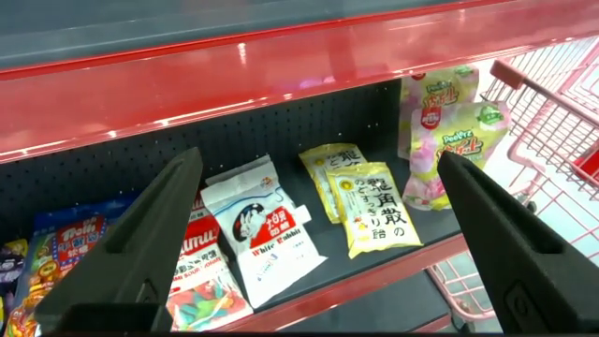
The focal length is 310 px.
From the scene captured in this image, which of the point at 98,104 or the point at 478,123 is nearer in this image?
the point at 98,104

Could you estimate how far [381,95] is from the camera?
2.090ft

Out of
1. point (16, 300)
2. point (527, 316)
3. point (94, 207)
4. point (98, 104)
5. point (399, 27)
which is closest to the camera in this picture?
point (527, 316)

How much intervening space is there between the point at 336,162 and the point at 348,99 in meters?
0.129

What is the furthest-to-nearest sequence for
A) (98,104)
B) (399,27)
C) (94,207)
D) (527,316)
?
1. (94,207)
2. (399,27)
3. (98,104)
4. (527,316)

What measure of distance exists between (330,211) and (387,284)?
16.1 centimetres

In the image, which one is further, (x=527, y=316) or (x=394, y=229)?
(x=394, y=229)

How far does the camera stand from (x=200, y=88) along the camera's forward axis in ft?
0.545

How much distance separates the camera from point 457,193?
11.7cm

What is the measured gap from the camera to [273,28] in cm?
17.0

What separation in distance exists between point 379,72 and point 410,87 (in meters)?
0.445

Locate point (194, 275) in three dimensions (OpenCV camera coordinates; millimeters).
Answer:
(-157, 156, 461)

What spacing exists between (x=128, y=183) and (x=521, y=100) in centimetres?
73.2

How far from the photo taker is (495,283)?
0.093 metres

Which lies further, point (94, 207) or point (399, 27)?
point (94, 207)

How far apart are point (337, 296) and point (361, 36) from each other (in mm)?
429

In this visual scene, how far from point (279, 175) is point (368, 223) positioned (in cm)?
20.4

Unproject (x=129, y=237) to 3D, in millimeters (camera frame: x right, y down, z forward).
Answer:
(-47, 18, 85)

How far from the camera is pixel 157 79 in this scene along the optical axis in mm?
158

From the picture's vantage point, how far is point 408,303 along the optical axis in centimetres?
84.5

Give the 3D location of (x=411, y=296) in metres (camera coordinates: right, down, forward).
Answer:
(0.317, 0.348, 0.857)

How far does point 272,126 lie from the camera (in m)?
0.598

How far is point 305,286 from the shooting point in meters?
0.484
